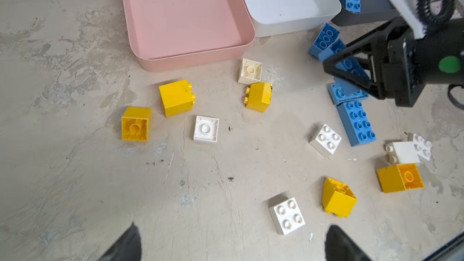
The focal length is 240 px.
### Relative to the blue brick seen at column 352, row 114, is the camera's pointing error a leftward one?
yes

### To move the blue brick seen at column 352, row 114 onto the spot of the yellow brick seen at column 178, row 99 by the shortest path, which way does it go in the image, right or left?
left

